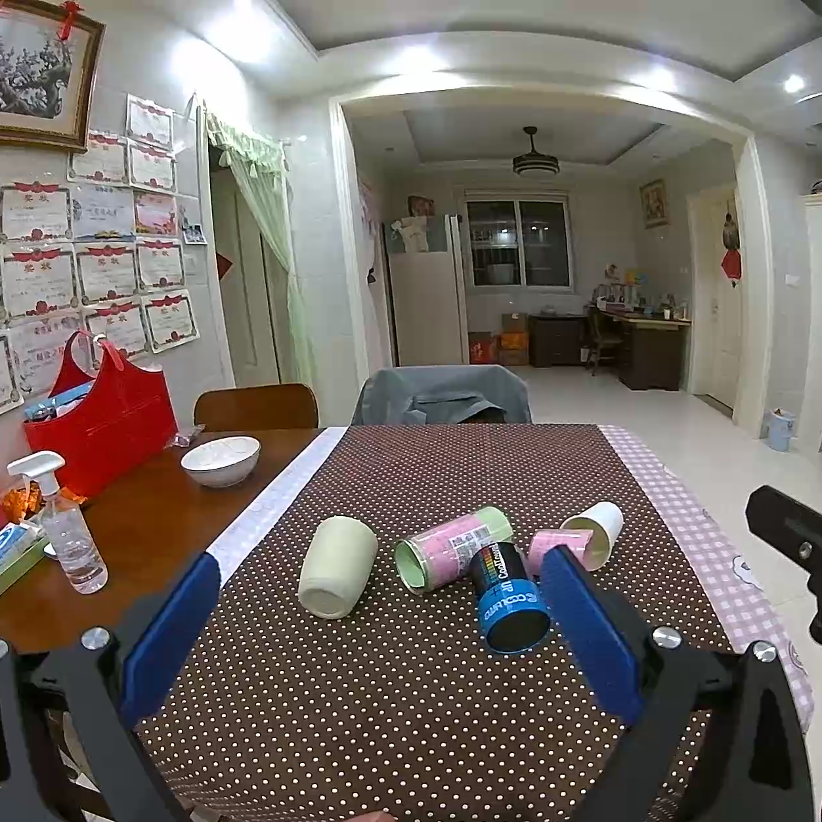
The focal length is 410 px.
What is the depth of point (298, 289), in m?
2.405
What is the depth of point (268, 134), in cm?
189.1
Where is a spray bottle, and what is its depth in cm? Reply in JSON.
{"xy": [70, 532], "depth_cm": 43.5}
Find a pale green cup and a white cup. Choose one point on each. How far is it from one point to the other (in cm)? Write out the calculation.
Pale green cup: at (337, 575), depth ≈ 39.8 cm
White cup: at (595, 530), depth ≈ 41.1 cm
Gap in the image plane ≈ 29.5 cm
Depth gap = 41.1 - 39.8 = 1.3 cm
Straight-line distance = sqrt(gap in the image plane^2 + depth gap^2) = sqrt(29.5^2 + 1.3^2) = 29.5 cm
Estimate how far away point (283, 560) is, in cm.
52.1
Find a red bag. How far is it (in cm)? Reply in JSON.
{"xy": [103, 421], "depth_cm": 78.6}
